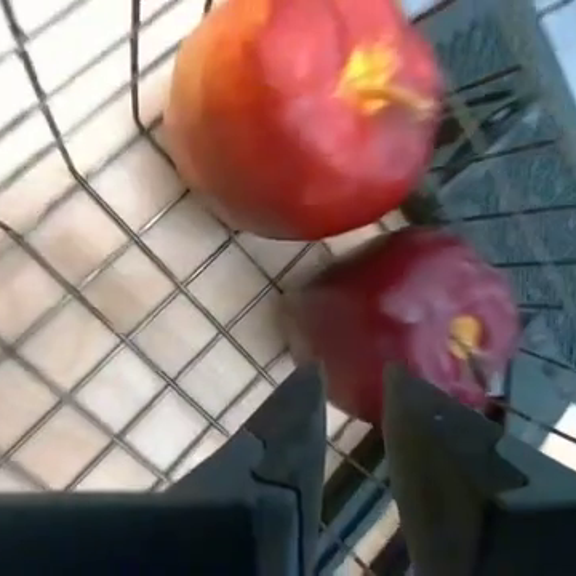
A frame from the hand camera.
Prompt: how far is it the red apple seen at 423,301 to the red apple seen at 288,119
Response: About 6.7 cm

